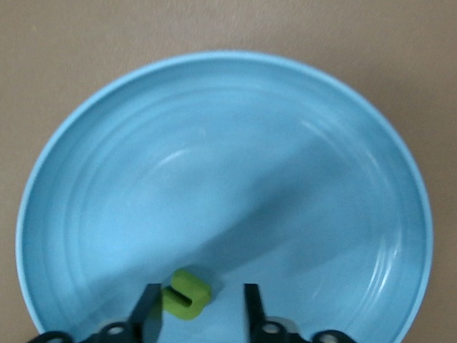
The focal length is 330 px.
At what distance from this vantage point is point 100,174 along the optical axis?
0.160 m

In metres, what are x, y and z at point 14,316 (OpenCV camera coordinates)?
(-0.125, 0.084, 0.184)

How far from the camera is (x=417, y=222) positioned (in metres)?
0.158

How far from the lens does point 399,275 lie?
16.9 centimetres

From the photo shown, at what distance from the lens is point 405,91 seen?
0.165 meters

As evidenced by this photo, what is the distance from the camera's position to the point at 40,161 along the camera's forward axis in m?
0.139

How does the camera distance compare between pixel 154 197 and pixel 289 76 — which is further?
pixel 154 197

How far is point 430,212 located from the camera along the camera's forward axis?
15.2cm

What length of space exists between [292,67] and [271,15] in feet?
0.113

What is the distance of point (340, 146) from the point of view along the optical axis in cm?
15.9

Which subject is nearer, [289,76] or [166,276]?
[289,76]

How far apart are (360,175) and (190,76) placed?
0.095 metres

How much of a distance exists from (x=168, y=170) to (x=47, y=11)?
0.307 ft

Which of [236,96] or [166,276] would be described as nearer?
[236,96]

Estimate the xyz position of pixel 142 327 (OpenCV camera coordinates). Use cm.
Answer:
(-3.3, 6.0, 12.2)

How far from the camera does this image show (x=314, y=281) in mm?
180

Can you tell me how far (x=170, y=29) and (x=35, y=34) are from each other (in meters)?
0.064
